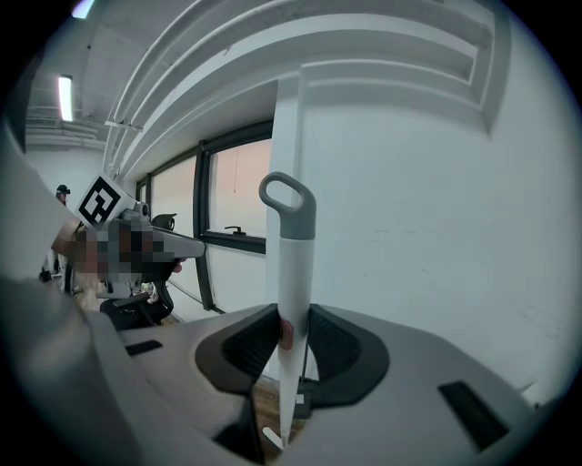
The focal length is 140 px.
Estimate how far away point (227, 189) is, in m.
1.056
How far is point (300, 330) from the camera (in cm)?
9.1
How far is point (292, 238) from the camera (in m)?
0.081
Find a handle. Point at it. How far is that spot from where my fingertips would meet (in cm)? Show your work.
Where the fingertips would meet: pixel (284, 300), depth ≈ 10.7 cm
Handle: pixel (297, 220), depth ≈ 8.1 cm
Ahead = object depth - fingertip depth = 8.1 - 10.7 = -2.6 cm
Right of the fingertips ≈ 1.0 cm
Down from the fingertips ≈ -6.2 cm
Total distance = √(ahead² + right² + down²) = √((-2.6)² + 1.0² + (-6.2)²) = 6.8 cm
